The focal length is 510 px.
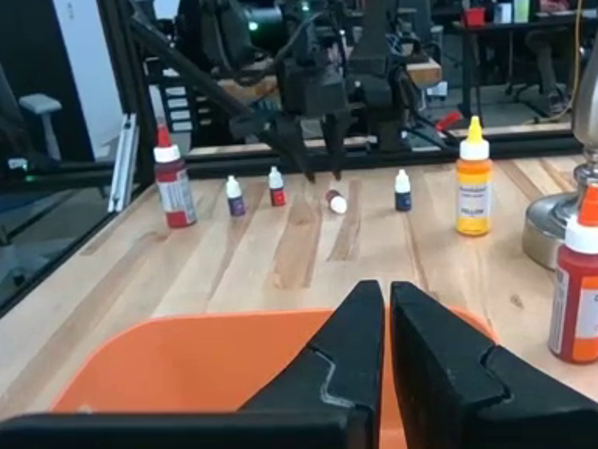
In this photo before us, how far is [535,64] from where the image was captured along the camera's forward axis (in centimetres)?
357.0

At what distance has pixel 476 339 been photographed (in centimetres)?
7.6

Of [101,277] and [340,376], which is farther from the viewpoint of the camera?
[101,277]

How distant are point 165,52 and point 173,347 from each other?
533 mm

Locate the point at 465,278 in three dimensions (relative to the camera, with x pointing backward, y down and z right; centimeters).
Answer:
(-43.6, 4.8, 14.7)

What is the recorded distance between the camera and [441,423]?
0.239 ft

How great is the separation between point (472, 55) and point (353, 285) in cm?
329.3

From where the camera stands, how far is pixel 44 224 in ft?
9.338

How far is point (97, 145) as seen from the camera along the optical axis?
2.591 meters

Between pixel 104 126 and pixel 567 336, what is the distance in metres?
2.597

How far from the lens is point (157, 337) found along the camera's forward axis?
0.284 meters

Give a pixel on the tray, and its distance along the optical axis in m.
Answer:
[201, 358], 0.287 m

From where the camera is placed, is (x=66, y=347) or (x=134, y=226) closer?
(x=66, y=347)

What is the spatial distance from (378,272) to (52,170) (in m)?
0.623

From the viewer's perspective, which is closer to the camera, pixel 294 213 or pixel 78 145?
pixel 294 213

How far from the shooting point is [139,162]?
77.5cm

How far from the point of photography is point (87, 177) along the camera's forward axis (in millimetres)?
817

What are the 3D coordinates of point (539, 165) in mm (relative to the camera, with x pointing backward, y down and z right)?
(-678, -83, 336)
